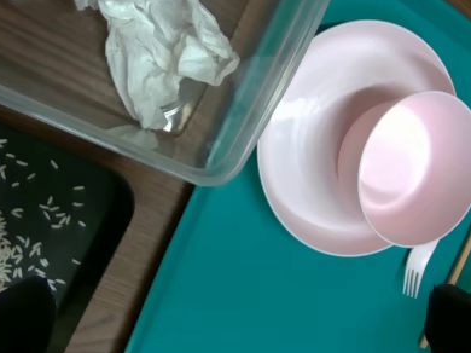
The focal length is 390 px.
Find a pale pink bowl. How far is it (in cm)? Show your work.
Pixel: (418, 171)
Endpoints: (373, 108), (461, 219)
Span in pixels = √((461 - 373)² + (219 - 108)²) = 142 px
Actual span ≈ 11.5 cm
Distance = focal length · actual span / span in pixels = 390 · 11.5 / 142 = 31.6 cm
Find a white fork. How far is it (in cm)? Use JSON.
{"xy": [416, 267], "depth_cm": 36.4}
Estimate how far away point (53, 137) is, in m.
0.258
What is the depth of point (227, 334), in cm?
32.2
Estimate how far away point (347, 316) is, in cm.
35.8
